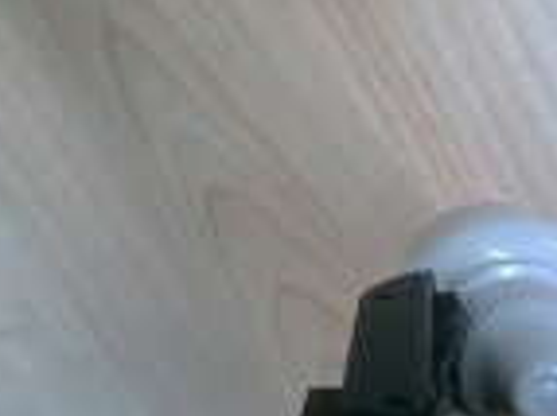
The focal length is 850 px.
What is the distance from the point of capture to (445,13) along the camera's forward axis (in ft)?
0.673

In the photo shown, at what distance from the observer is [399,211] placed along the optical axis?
0.684 ft

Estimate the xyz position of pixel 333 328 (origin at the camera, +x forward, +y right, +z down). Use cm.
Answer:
(21.2, 1.4, 3.0)

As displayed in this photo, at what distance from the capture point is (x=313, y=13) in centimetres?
21.1

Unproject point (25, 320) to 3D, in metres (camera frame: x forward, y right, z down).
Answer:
(0.226, -0.062, 0.029)

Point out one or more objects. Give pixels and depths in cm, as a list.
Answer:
- bottle [496,246]: 12.3 cm

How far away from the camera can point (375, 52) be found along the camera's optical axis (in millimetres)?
208

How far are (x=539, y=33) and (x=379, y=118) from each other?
0.044 m

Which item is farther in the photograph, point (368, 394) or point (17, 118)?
point (17, 118)

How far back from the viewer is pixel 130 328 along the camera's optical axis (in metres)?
0.221

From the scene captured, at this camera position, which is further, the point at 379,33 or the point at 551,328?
the point at 379,33

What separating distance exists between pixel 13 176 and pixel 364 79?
89mm

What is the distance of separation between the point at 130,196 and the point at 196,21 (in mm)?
45

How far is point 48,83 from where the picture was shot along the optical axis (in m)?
0.223

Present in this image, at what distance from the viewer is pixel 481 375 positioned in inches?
3.91

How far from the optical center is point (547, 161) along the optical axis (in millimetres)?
202
